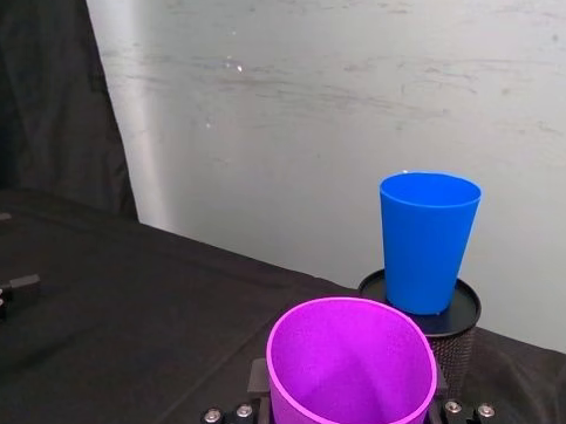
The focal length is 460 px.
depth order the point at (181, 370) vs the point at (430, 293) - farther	The point at (181, 370).
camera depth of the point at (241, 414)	14 cm.
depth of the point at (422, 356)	14 cm.
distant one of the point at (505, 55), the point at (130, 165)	The point at (130, 165).
